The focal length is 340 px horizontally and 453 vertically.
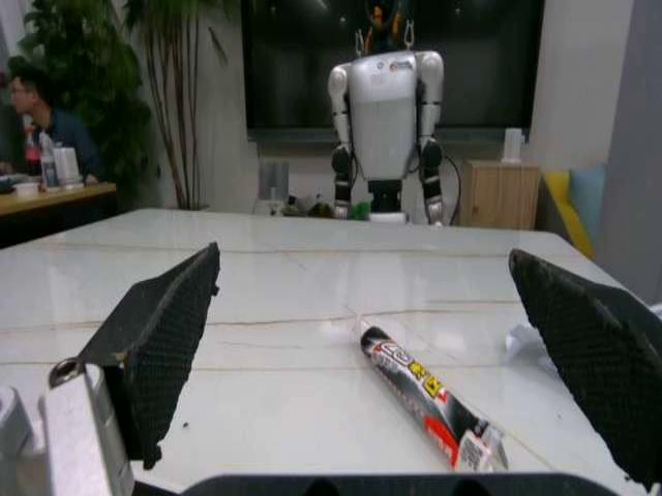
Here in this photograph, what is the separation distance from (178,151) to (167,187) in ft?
1.105

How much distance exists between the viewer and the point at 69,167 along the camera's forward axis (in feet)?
5.387

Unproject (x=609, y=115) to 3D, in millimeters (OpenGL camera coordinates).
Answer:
(1710, 596, -2017)

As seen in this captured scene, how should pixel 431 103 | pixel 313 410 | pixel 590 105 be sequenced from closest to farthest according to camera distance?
pixel 313 410 < pixel 431 103 < pixel 590 105

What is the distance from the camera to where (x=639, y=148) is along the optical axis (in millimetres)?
1245

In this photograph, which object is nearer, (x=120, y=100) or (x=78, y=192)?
(x=78, y=192)

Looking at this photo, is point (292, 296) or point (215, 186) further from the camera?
point (215, 186)

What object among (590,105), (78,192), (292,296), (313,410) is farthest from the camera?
(590,105)

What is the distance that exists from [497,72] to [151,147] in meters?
2.671

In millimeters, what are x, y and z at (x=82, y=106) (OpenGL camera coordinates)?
(-1685, 709, -2247)

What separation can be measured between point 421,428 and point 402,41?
2.938 feet

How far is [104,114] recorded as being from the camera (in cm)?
232.3

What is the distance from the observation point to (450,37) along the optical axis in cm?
207.6

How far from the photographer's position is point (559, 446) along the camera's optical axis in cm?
28.5

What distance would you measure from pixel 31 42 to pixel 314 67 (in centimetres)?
178.4

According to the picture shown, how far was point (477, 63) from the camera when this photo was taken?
2066 millimetres

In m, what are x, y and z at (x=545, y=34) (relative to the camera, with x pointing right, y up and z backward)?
(1.330, 0.973, -2.034)

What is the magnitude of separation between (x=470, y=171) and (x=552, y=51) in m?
0.729

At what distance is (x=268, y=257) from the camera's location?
2.316ft

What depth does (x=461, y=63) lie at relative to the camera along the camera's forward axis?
2.088m

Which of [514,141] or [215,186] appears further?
[215,186]

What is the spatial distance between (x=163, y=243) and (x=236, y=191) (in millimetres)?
2016

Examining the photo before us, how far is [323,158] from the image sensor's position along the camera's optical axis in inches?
98.85
